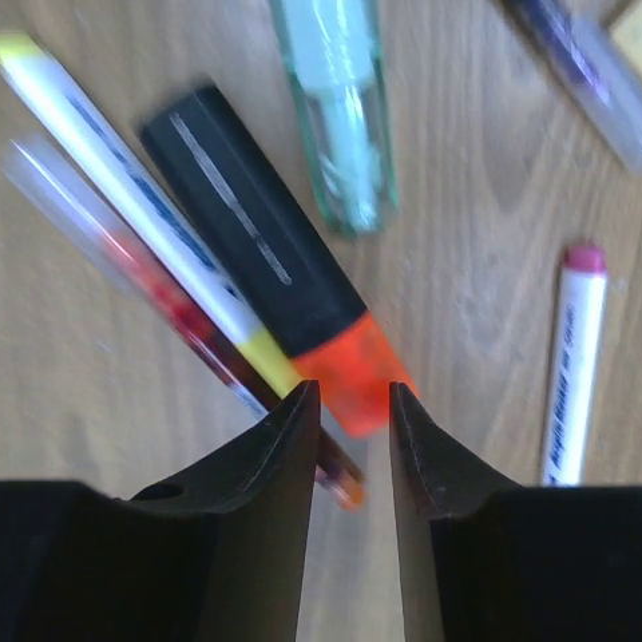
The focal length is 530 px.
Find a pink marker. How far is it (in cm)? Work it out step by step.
Location: (573, 361)
Edge pixels: (551, 362), (595, 367)
Size in pixels = sqrt((595 - 551)**2 + (367 - 362)**2) = 44 px
Physical size ~ 1.3 cm
Depth = focal length * physical size / size in pixels = 530 * 1.3 / 44 = 15.7 cm
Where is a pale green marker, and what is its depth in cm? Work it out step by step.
Location: (339, 121)
Edge pixels: (298, 120), (387, 107)
Size in pixels = sqrt((387 - 298)**2 + (120 - 107)**2) = 90 px
Physical size ~ 2.4 cm
Depth = focal length * physical size / size in pixels = 530 * 2.4 / 90 = 14.1 cm
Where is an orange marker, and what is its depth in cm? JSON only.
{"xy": [272, 268], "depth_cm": 14.0}
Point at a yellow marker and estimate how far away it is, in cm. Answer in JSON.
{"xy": [131, 201], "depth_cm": 13.8}
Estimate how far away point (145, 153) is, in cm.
14.2
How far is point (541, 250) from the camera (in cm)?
15.9
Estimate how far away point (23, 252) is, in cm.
14.9
